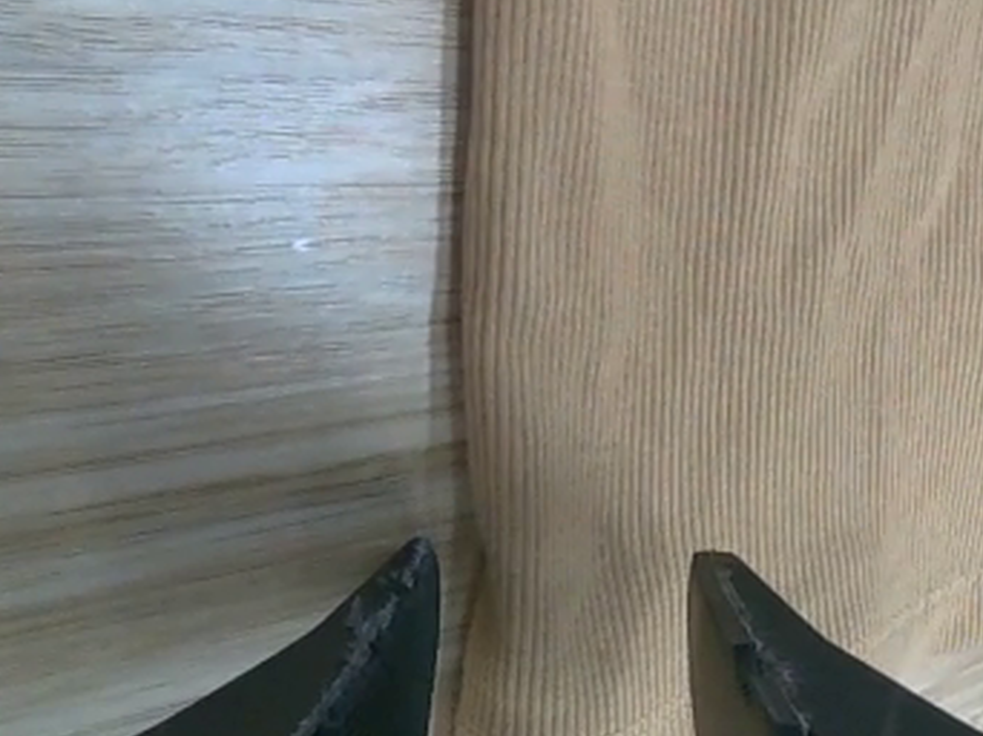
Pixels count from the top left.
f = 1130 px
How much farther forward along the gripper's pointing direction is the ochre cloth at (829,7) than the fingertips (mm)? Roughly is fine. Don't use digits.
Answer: sixty-nine millimetres
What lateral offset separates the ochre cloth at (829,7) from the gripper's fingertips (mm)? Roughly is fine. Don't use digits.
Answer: right by thirty-eight millimetres
